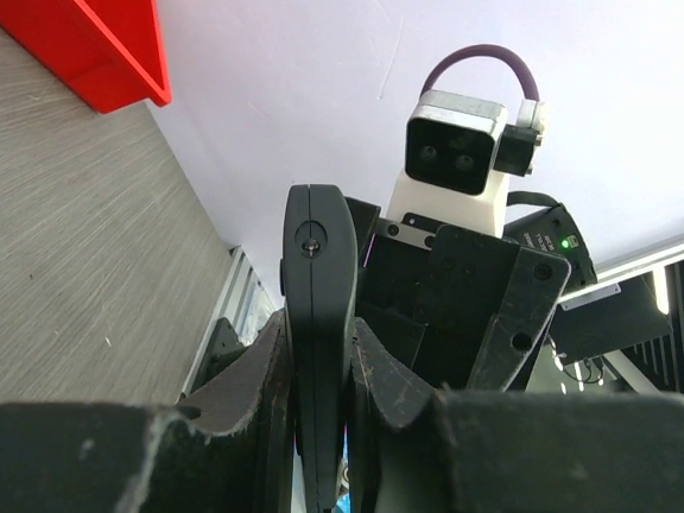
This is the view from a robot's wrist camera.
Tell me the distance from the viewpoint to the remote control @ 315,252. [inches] 4 inches
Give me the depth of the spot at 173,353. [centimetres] 47 centimetres
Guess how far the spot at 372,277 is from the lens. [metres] 0.24 metres
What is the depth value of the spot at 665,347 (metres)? 2.87 metres
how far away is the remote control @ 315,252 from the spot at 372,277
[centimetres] 16 centimetres
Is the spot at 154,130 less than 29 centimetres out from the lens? no
